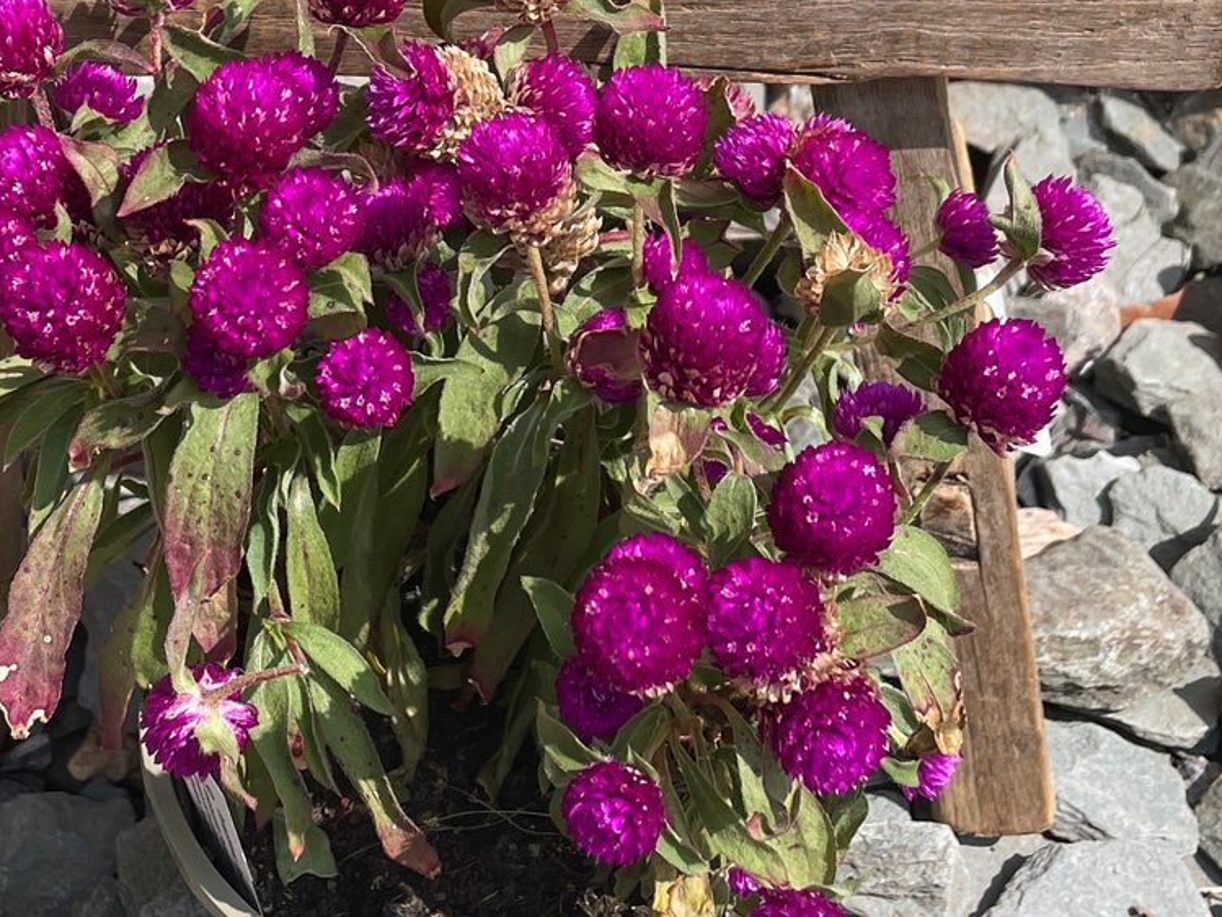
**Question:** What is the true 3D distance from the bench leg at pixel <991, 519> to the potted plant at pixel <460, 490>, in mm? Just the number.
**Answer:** 189

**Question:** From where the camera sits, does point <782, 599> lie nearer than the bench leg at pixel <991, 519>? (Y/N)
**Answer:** Y.

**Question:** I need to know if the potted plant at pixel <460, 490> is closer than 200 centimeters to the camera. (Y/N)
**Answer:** Y.

